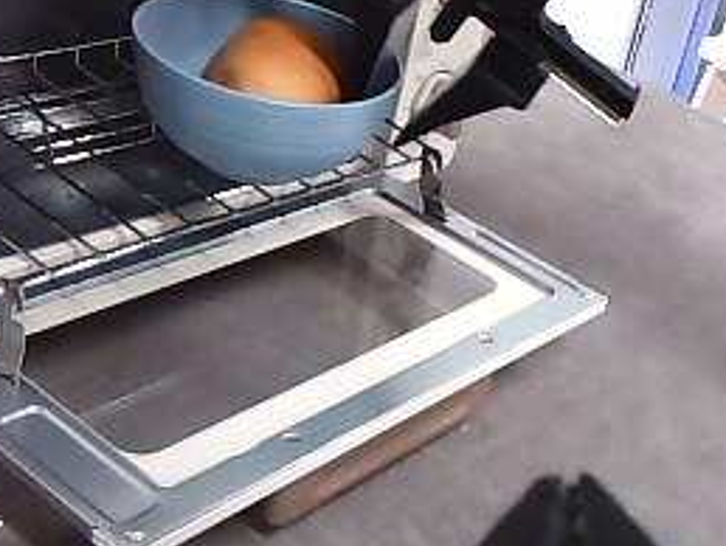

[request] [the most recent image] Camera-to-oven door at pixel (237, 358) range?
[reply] 61.2 cm
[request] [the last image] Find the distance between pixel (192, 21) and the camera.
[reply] 65.8 cm
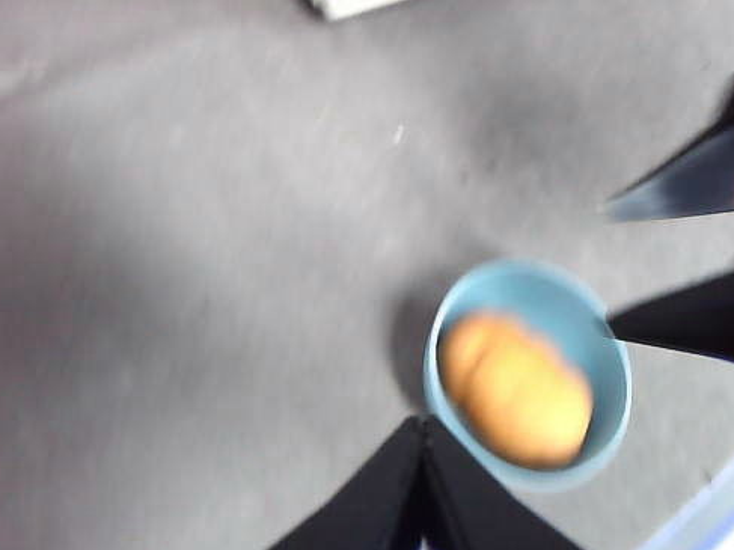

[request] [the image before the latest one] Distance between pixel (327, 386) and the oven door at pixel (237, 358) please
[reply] 8.6 cm
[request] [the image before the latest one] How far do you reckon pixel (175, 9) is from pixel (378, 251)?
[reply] 16.6 cm
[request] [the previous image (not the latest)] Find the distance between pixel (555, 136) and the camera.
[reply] 88.7 cm
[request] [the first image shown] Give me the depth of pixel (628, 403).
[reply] 63.4 cm
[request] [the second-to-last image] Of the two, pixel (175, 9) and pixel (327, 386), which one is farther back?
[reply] Pixel (175, 9)
